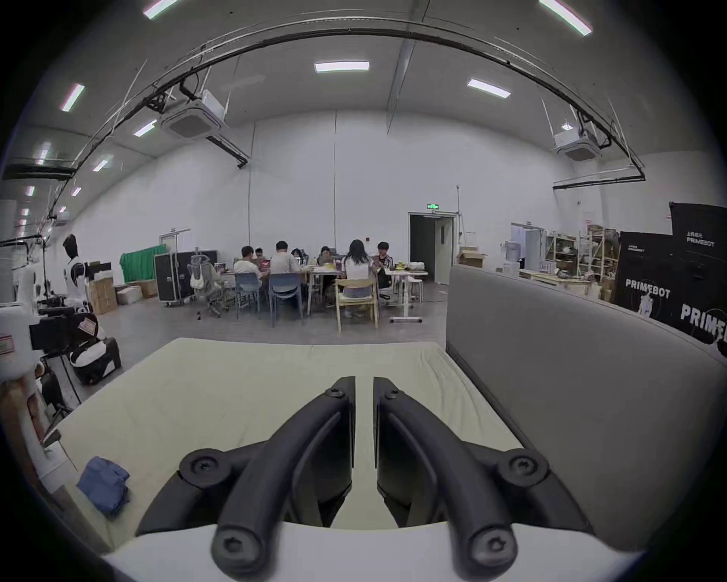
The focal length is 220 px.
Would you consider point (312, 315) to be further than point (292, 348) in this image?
Yes

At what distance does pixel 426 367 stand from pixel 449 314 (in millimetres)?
367

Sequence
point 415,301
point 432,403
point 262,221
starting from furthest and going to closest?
point 262,221, point 415,301, point 432,403

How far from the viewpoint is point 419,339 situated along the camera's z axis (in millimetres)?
2594

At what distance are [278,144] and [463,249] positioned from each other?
21.060 ft

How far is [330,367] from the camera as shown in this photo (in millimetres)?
1079

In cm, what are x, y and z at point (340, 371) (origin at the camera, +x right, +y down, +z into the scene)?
(-11.7, 40.4, 103.9)

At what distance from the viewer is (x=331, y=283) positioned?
4.736m

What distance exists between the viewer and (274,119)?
4976mm

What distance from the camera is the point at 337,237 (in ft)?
19.105

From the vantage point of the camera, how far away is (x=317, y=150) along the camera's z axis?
5.297 meters

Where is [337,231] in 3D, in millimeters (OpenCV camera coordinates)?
(-726, -1665, 5792)

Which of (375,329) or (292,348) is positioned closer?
(292,348)

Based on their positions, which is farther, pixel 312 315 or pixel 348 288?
pixel 312 315

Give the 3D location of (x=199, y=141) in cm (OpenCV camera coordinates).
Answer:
(-575.2, -528.2, 485.9)

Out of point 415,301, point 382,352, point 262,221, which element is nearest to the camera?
point 382,352

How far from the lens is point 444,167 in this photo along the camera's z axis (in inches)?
218.39

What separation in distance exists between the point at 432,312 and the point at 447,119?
627.5cm

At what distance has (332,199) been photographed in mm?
5613

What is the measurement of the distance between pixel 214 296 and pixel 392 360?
3794 millimetres

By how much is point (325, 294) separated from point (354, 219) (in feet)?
7.711

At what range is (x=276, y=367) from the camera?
1045 millimetres

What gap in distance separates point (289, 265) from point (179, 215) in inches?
242.19
